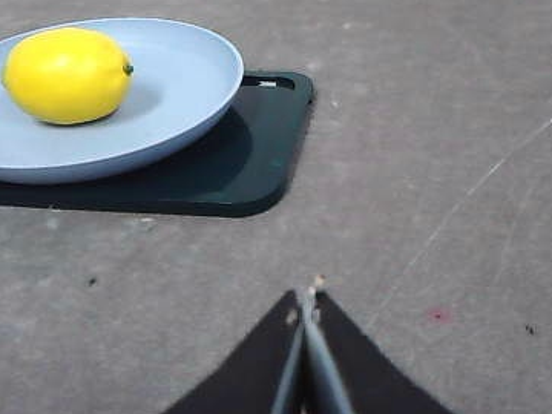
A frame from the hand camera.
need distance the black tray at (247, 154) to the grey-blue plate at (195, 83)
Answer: roughly 83 mm
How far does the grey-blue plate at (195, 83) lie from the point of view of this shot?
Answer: roughly 457 mm
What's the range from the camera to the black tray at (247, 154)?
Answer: roughly 403 mm
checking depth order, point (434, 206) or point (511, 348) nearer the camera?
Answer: point (511, 348)
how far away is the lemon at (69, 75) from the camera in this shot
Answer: roughly 400 mm
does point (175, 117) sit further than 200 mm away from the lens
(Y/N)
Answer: Y
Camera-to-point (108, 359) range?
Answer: roughly 290 mm
